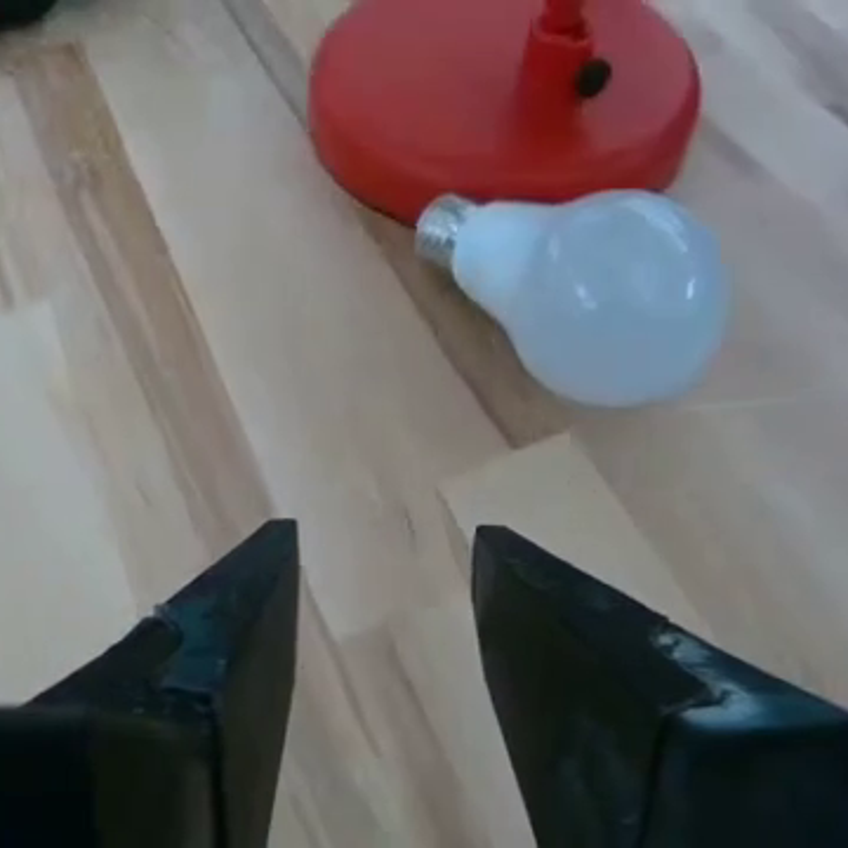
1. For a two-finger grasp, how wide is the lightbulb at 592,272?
~6.9cm
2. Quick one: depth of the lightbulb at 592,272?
~20.7cm
